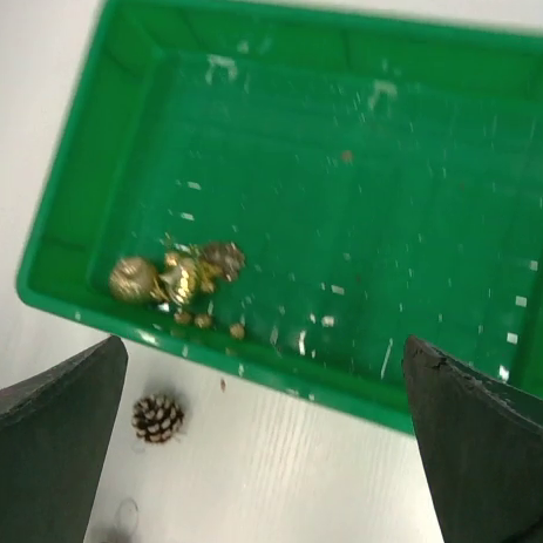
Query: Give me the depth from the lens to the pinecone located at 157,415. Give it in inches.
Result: 12.9
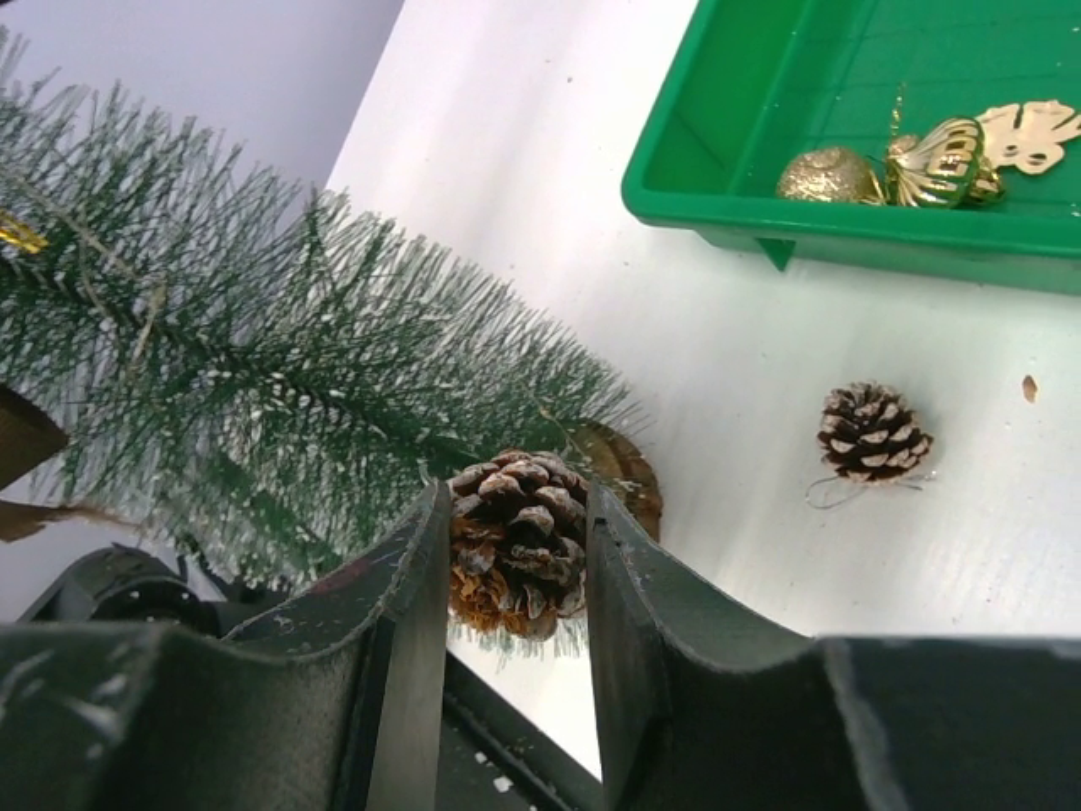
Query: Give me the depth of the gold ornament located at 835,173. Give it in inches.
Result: 10.2
